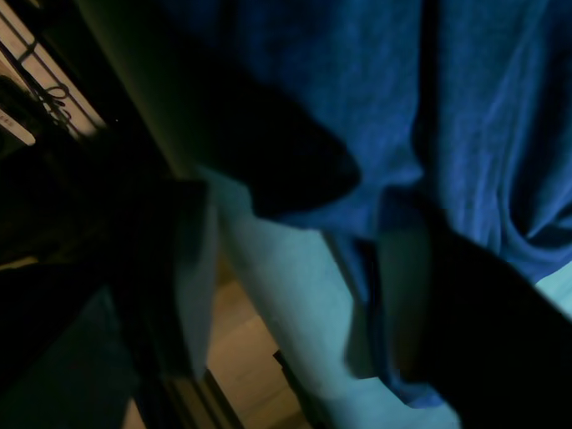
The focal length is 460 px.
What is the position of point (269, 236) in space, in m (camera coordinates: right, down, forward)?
(-0.006, 0.009, 0.179)

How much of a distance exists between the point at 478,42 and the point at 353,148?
0.173ft

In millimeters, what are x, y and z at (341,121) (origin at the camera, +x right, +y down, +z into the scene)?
(17, -28, 143)

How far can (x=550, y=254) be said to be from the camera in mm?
274

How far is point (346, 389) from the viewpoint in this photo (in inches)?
11.01

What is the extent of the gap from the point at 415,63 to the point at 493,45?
3.0 cm

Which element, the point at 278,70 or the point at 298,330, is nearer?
the point at 278,70

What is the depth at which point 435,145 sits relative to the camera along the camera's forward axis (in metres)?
0.167

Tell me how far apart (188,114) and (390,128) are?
65 millimetres

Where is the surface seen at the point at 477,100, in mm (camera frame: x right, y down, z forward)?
(68, -40, 163)

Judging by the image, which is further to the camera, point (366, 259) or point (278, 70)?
point (366, 259)

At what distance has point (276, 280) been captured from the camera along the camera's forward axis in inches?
7.71

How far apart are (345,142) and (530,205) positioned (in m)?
0.132

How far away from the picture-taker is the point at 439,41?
0.468 feet

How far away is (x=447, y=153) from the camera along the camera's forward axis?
0.170 m

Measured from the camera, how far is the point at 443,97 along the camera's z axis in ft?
0.510

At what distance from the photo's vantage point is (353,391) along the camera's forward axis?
0.287 metres

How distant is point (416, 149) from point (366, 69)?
4.2 cm

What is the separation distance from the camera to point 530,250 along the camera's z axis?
26.3cm

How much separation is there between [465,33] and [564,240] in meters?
0.190

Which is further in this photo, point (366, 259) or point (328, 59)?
point (366, 259)
